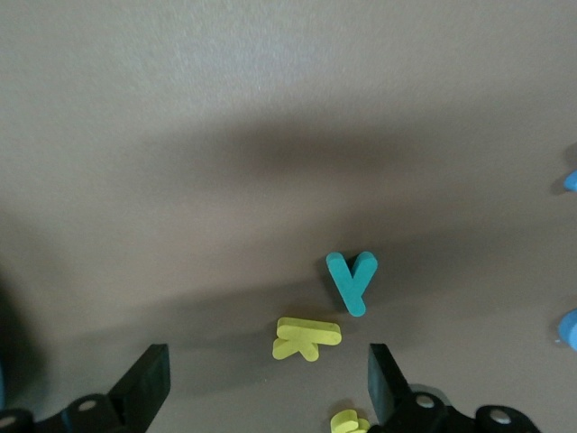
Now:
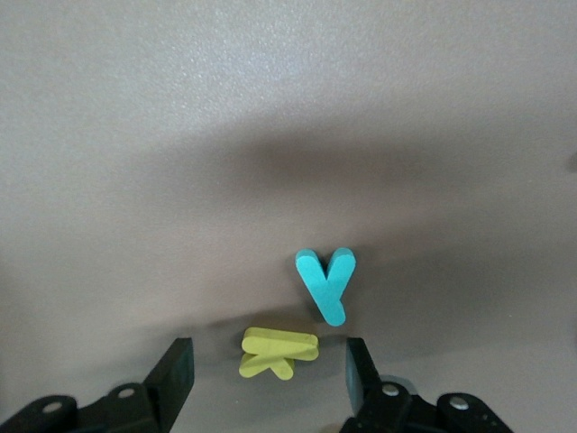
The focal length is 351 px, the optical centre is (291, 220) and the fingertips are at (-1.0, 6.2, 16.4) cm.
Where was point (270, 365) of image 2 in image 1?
[299, 349]
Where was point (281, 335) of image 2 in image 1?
[309, 324]
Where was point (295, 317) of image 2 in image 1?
[319, 306]
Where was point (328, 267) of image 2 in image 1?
[354, 267]
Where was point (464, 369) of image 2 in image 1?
[475, 358]
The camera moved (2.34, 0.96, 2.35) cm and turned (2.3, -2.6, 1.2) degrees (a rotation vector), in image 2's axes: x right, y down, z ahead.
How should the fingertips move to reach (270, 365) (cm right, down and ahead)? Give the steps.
Match in image 1: (299, 349)
Lens distortion: small
With the camera's turn undone = (299, 349) rotated by (-2.3, 2.6, -1.2) degrees = (318, 365)
Shift in x = 318 - 270 = 48 px
Pixels from centre = 318 - 291 = 27 px
Depth = (focal length * move right - pixels from centre * move ahead) / shift = (351 * 2.34 - 27 * 2.35) / 48 = (821.34 - 63.45) / 48 = 757.89 / 48 = 15.8 cm
Right of the camera = (x - centre x) * depth / focal length = (270 - 291) * 15.8 / 351 = -0.9 cm
Down from the camera = (y - centre y) * depth / focal length = (365 - 220) * 15.8 / 351 = 6.5 cm
Offset = (right, down, depth) - fingertips = (-0.9, 6.5, 15.8) - (-1.0, 6.2, 16.4) = (0.1, 0.3, -0.6) cm
Between the fingers? yes
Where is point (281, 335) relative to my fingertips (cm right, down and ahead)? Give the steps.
Match in image 1: (309, 324)
Lens distortion: small
With the camera's turn undone = (309, 324) rotated by (-2.3, 2.6, -1.2) degrees = (328, 339)
Shift in x = 328 - 281 = 47 px
Pixels from centre = 328 - 291 = 37 px
Depth = (focal length * move right - pixels from centre * move ahead) / shift = (351 * 2.34 - 37 * 2.35) / 47 = (821.34 - 86.95) / 47 = 734.39 / 47 = 15.6 cm
Right of the camera = (x - centre x) * depth / focal length = (281 - 291) * 15.6 / 351 = -0.4 cm
Down from the camera = (y - centre y) * depth / focal length = (335 - 220) * 15.6 / 351 = 5.1 cm
Offset = (right, down, depth) - fingertips = (-0.4, 5.1, 15.6) - (-1.0, 6.2, 16.4) = (0.6, -1.1, -0.8) cm
Between the fingers? maybe
